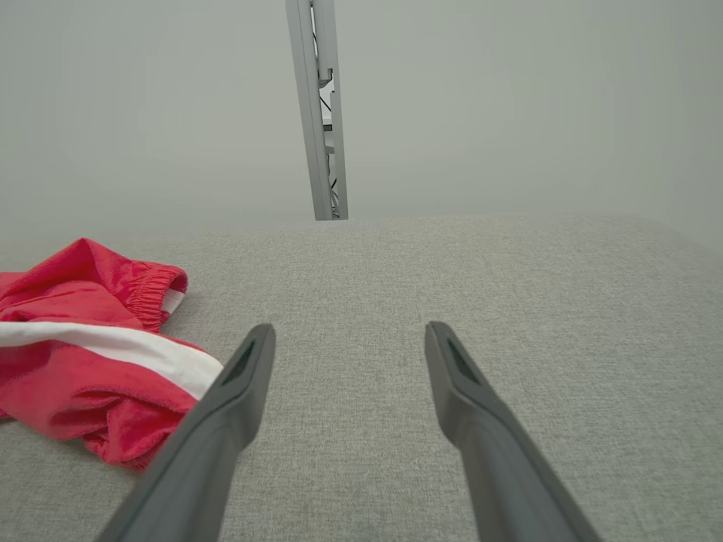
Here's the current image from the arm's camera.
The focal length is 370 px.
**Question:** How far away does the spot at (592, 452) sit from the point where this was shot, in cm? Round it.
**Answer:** 17 cm.

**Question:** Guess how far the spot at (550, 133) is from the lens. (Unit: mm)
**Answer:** 656 mm.

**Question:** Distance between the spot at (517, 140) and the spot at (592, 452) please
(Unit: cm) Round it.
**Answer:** 60 cm.

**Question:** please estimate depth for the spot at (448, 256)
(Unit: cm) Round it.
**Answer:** 34 cm.

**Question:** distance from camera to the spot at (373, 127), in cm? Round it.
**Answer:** 67 cm.

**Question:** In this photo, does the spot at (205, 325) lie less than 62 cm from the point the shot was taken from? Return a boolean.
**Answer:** True

